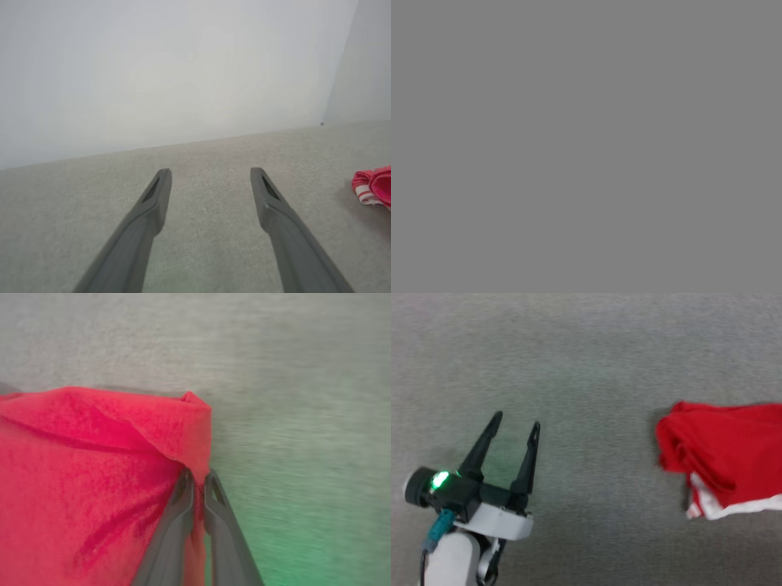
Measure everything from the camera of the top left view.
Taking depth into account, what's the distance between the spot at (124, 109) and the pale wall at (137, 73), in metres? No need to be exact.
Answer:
0.09 m
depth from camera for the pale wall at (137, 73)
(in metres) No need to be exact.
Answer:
0.45 m
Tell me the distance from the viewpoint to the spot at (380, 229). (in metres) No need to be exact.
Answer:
0.18 m
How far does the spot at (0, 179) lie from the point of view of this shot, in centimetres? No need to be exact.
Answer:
31 cm
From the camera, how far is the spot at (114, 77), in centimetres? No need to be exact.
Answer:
44 cm
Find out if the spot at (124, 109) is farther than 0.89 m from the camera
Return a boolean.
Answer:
false
